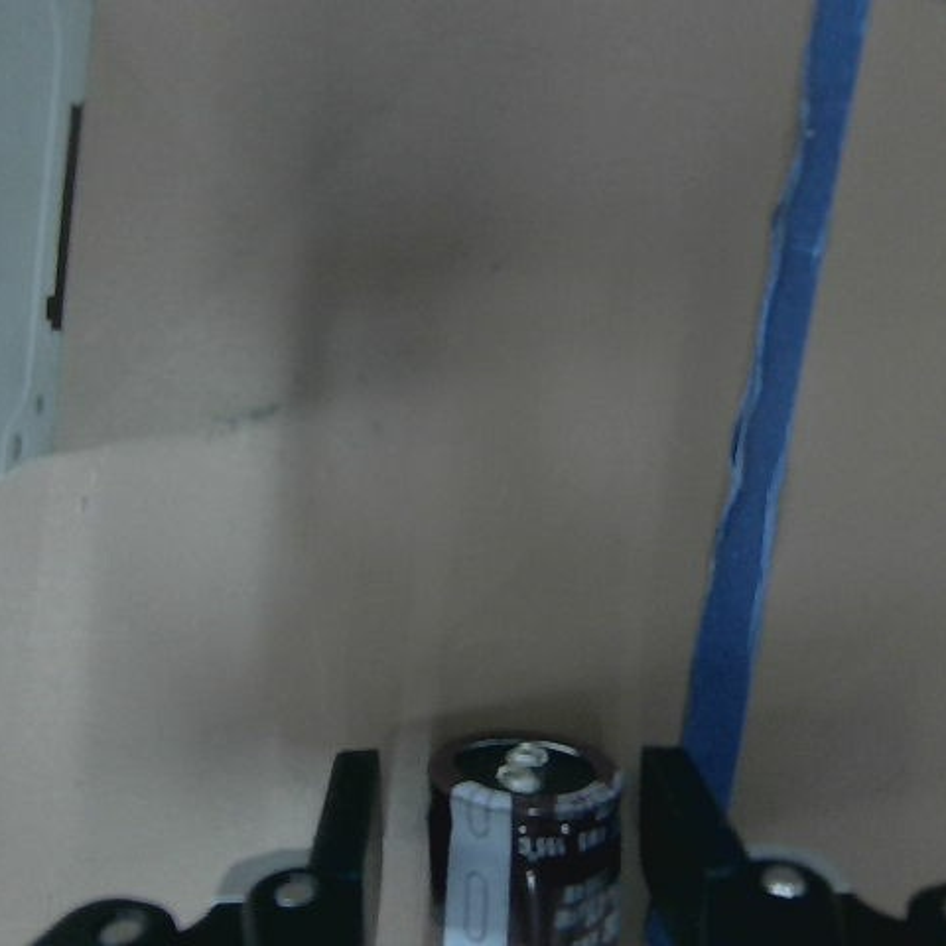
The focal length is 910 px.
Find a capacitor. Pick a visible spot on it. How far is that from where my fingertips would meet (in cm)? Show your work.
Where the fingertips would meet: at (507, 803), depth ≈ 16.0 cm
Capacitor: at (525, 807), depth ≈ 12.9 cm
Ahead = object depth − fingertip depth = 12.9 − 16.0 = -3.1 cm
Right of the fingertips ≈ 0.0 cm
Down from the fingertips ≈ -1.1 cm
Total distance = √(ahead² + right² + down²) = √((-3.1)² + 0.0² + (-1.1)²) = 3.3 cm
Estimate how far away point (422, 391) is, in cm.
15.1
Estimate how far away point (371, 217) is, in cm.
14.8
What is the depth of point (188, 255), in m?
0.147
